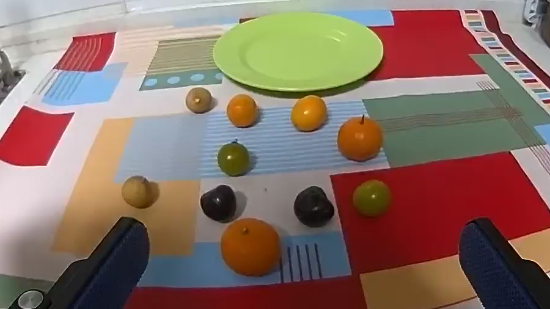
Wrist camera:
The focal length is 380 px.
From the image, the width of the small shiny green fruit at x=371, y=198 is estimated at 2.9 centimeters.
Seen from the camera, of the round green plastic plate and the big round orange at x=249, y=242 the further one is the round green plastic plate.
